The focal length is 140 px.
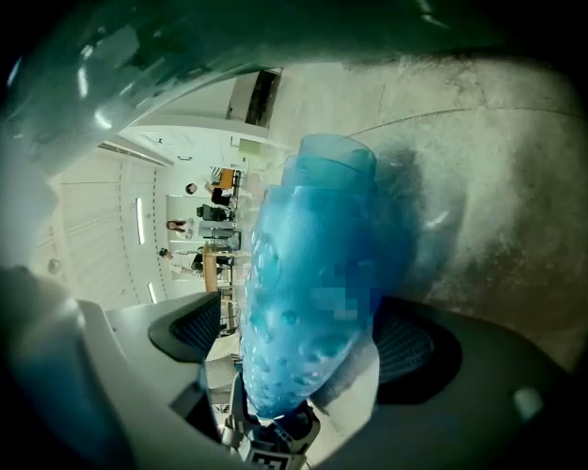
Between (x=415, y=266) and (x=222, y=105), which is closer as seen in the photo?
(x=415, y=266)

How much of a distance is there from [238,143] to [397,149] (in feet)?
2.436

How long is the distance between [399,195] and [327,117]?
0.487ft

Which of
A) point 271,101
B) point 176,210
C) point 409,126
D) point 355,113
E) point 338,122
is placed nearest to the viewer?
point 409,126

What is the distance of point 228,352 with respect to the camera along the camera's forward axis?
1341mm

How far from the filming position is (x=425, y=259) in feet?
0.214

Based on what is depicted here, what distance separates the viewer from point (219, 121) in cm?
42.6

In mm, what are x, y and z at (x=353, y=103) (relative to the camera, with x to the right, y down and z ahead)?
(64, -139, 110)

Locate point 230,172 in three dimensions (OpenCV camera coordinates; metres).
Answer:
(-1.197, -1.156, 2.373)

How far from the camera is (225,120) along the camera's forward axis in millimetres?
433

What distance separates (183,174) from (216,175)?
2.419m

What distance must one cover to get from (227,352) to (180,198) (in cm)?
450.8

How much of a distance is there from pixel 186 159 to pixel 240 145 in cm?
69.3

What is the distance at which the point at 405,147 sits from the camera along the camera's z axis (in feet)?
0.237

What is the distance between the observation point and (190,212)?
4.000 m

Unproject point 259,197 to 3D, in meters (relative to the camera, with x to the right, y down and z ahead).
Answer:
(-0.142, -0.151, 0.558)

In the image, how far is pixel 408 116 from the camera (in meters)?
0.064

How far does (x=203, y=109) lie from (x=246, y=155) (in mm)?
313

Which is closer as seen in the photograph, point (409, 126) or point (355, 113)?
point (409, 126)

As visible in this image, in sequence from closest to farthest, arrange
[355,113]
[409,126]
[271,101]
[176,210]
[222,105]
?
[409,126] < [355,113] < [222,105] < [271,101] < [176,210]

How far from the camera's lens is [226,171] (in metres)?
2.342

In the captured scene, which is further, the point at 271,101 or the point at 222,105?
the point at 271,101

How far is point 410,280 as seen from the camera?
0.239 ft
